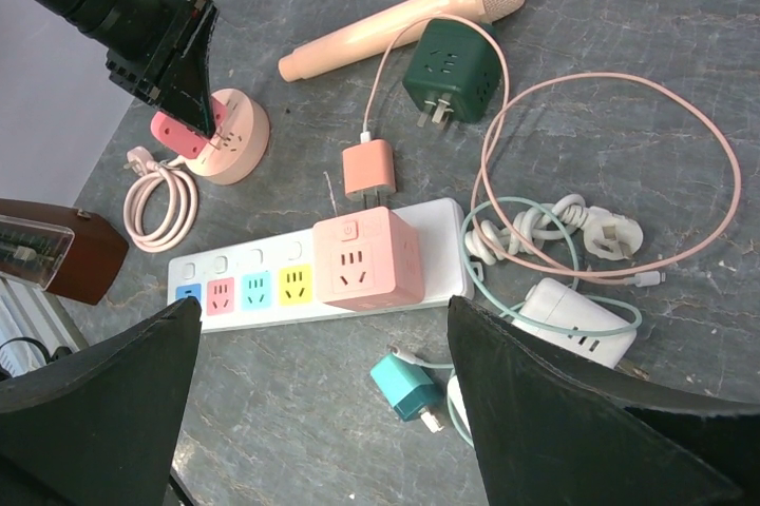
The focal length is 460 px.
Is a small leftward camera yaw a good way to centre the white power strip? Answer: yes
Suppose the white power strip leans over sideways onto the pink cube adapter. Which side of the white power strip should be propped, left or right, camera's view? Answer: right
